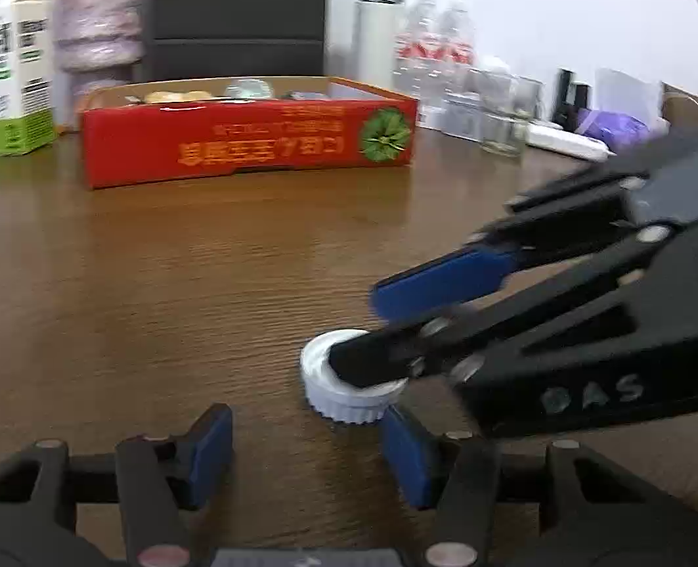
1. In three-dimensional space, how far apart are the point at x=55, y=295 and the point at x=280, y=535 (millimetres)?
185 mm
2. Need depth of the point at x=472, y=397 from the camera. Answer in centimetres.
10.1 cm
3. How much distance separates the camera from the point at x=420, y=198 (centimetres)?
41.2 cm
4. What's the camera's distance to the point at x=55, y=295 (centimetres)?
23.2 cm
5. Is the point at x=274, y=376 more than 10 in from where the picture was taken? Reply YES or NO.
NO
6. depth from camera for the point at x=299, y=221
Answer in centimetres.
34.0 cm
